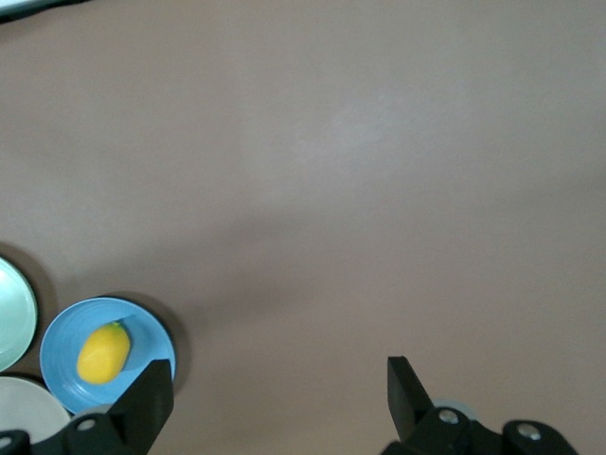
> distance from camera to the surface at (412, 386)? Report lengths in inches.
~4.9 in
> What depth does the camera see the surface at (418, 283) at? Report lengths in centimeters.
~55.4 cm
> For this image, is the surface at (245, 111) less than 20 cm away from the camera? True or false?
false
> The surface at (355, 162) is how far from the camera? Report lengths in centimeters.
~52.8 cm
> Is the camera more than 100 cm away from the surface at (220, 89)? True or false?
false
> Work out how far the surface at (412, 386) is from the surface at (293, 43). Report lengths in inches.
~19.5 in
